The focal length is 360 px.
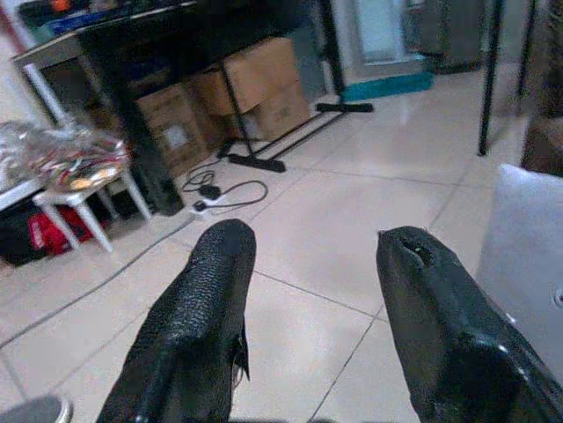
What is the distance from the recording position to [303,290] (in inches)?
34.38

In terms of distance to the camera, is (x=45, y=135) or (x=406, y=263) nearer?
(x=406, y=263)

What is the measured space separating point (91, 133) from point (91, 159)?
0.272 ft

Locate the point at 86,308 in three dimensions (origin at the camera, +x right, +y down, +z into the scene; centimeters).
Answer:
(-56.2, 27.7, 100.9)

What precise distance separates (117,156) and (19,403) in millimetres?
715

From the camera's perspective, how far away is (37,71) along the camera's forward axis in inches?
49.59

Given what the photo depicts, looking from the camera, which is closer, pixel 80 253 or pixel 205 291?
pixel 205 291

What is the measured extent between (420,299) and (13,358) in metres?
1.177

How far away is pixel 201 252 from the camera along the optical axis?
0.249 ft

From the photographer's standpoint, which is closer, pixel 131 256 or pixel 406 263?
pixel 406 263

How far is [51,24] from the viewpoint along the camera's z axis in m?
1.282

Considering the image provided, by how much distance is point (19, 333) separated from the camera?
39.18 inches

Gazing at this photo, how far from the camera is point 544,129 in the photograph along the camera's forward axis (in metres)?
0.538

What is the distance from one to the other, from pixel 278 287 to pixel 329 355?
23.1 cm

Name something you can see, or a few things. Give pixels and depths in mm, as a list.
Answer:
- pillow (529, 248): 412 mm

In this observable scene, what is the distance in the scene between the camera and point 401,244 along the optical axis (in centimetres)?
8.4

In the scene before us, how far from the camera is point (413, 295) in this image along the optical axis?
2.93 inches

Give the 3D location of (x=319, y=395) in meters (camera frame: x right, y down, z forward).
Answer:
(0.062, 0.337, 0.656)
